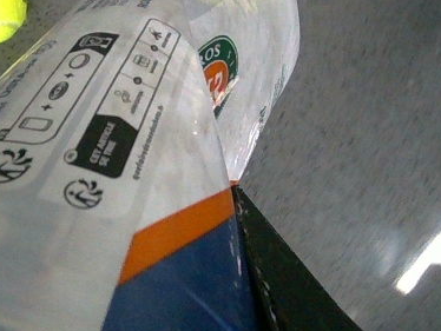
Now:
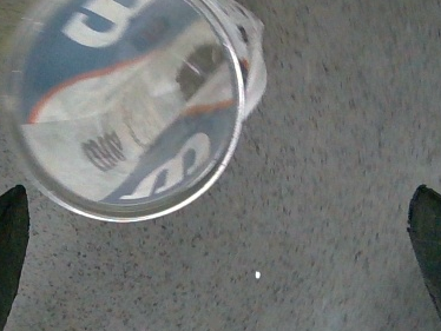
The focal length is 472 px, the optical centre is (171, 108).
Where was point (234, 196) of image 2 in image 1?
hidden
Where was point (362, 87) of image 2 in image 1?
[352, 153]
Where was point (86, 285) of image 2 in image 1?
hidden
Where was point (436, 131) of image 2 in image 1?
[408, 200]
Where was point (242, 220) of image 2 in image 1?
hidden
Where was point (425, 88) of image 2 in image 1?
[401, 162]
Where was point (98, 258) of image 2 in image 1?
hidden
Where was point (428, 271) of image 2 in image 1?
on the gripper
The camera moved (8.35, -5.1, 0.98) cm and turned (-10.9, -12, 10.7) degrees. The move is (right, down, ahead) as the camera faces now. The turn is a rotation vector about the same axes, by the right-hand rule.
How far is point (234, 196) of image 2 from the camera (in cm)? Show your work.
Same point in image 1: hidden, so can't triangulate
Depth ≈ 34.2 cm
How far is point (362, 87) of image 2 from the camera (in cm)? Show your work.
Same point in image 1: (352, 153)
Lens distortion: small
With the camera's turn undone = (352, 153) rotated by (10.9, 12, -10.7) degrees = (476, 14)
Disparity in x = 476 - 362 = 114 px
Pixels from centre = 476 - 171 = 305 px
Depth = (focal length · move right - pixels from centre · move ahead) / disparity = (472 · 8.35 - 305 · 0.98) / 114 = (3941.2 - 298.9) / 114 = 3642.3 / 114 = 32.0 cm
